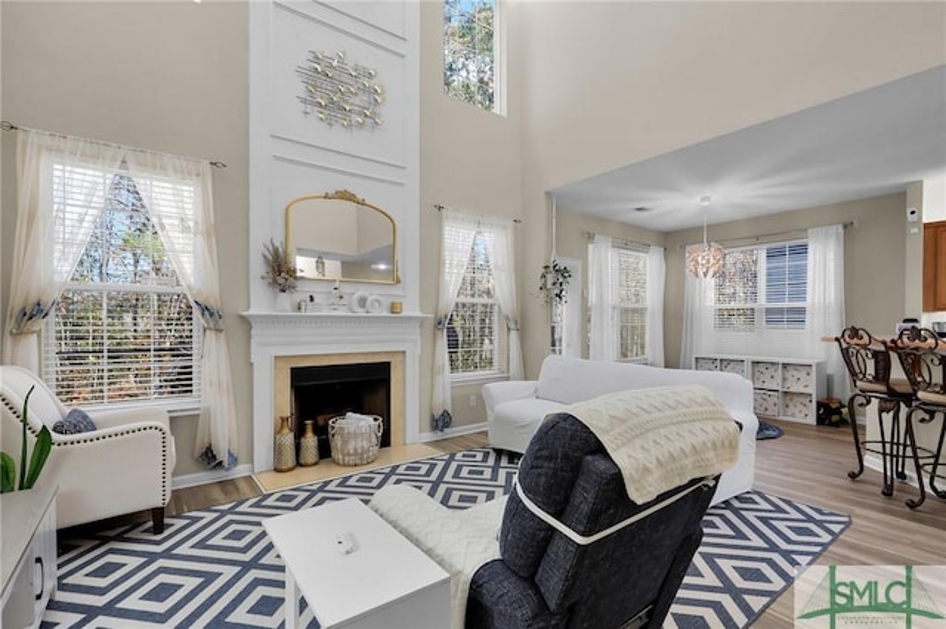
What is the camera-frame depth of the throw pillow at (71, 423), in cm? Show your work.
Edges: (52, 429), (95, 423)
Actual size across the view ≈ 24.4 cm
Size in pixels = √((95 − 52)² + (429 − 423)²) = 43 px
Focal length ≈ 440 px
Depth = focal length × actual size / size in pixels = 440 × 24.4 / 43 = 249.7 cm
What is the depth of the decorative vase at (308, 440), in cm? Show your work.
Edges: (309, 419), (308, 466)
Actual size across the view ≈ 39.6 cm
Size in pixels = √((309 − 308)² + (466 − 419)²) = 47 px
Depth = focal length × actual size / size in pixels = 440 × 39.6 / 47 = 370.7 cm
